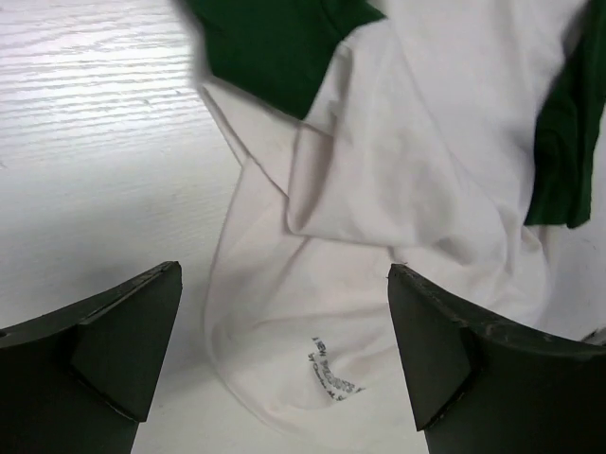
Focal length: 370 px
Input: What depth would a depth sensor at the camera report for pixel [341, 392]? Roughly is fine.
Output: 0.31 m, roughly.
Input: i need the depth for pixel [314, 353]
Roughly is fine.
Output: I'd say 0.29 m.
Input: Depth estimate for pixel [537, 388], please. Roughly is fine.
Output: Estimated at 0.06 m.
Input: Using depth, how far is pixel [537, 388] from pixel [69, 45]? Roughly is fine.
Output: Roughly 0.23 m in a straight line.
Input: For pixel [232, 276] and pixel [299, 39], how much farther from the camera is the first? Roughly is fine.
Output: It's 0.04 m farther away.
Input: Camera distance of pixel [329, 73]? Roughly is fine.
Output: About 0.22 m from the camera.
